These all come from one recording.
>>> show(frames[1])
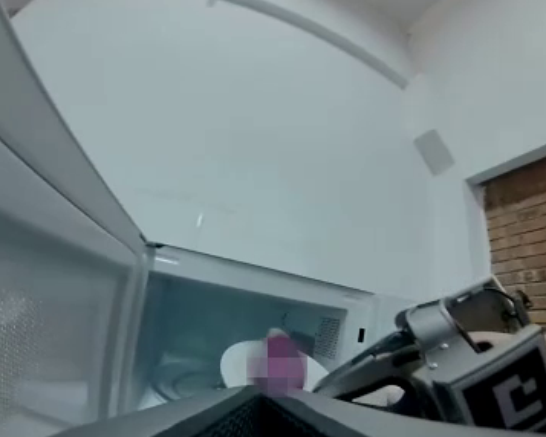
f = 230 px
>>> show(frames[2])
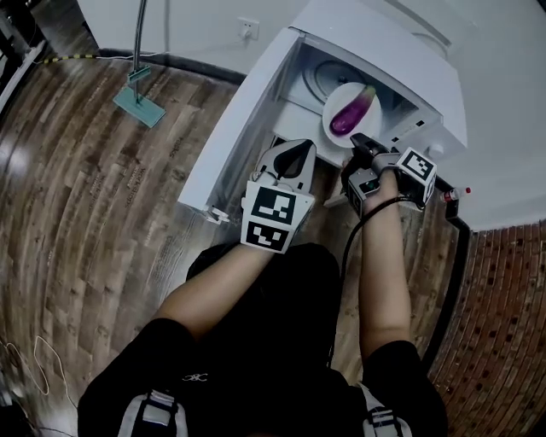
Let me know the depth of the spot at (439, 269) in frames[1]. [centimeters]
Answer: ~92.5 cm
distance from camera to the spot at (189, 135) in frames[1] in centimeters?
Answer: ~70.2 cm
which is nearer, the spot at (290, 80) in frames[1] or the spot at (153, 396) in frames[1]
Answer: the spot at (153, 396) in frames[1]
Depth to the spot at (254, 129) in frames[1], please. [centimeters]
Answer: ~79.8 cm
